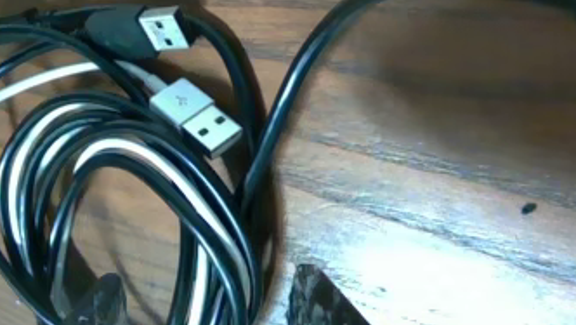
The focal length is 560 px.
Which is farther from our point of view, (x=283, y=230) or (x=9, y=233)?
(x=9, y=233)

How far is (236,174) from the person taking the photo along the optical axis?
0.159 m

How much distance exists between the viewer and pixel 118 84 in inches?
6.39

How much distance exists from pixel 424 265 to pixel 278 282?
4.0 cm

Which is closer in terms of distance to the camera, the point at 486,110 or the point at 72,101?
the point at 486,110

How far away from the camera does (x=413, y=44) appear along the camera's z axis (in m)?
0.133

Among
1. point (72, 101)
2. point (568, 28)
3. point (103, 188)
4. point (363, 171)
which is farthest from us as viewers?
point (103, 188)

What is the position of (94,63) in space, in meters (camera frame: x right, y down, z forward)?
(-0.059, -0.030, 0.164)

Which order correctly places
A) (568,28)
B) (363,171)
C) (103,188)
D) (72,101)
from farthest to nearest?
(103,188) → (72,101) → (363,171) → (568,28)

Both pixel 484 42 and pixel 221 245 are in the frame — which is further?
pixel 221 245

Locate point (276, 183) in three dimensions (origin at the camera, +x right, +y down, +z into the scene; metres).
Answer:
(-0.004, 0.005, 0.154)

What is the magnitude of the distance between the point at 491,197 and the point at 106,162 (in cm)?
10.0

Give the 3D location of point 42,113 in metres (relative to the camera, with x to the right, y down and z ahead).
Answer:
(-0.078, -0.015, 0.168)

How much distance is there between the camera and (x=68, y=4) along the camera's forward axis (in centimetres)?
18.0

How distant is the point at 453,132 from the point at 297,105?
38 millimetres

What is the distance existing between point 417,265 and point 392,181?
0.066 feet

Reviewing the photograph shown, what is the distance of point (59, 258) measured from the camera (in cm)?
18.2

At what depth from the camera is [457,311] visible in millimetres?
138

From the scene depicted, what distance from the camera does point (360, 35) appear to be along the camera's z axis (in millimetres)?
138

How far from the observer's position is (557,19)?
4.73 inches

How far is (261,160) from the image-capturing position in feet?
0.490

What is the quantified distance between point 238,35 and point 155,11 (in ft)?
0.084

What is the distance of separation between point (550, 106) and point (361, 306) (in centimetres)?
6.4
